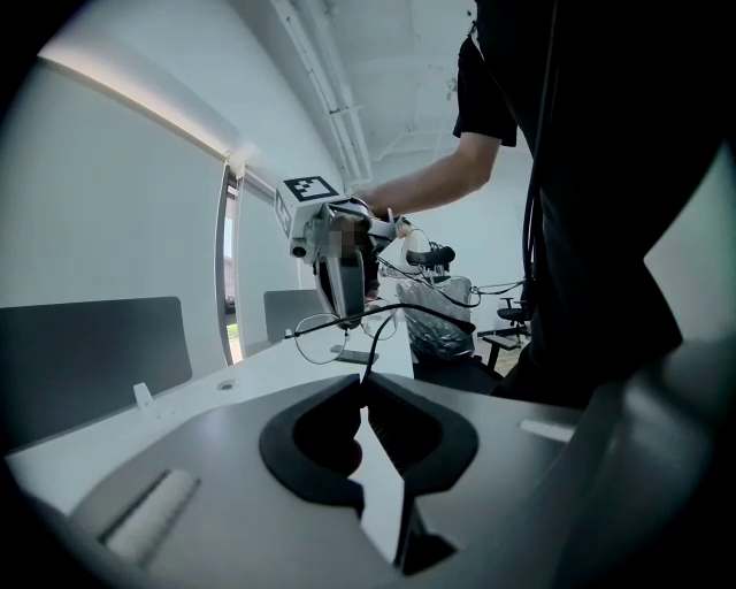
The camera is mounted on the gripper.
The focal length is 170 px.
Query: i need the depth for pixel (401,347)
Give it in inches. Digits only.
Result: 25.6
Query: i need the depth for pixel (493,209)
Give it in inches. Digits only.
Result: 110.6
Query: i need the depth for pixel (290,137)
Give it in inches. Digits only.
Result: 46.1
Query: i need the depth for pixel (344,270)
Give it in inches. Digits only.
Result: 6.9
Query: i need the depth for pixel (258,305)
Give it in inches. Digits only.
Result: 40.5
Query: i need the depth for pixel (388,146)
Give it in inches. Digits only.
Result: 111.8
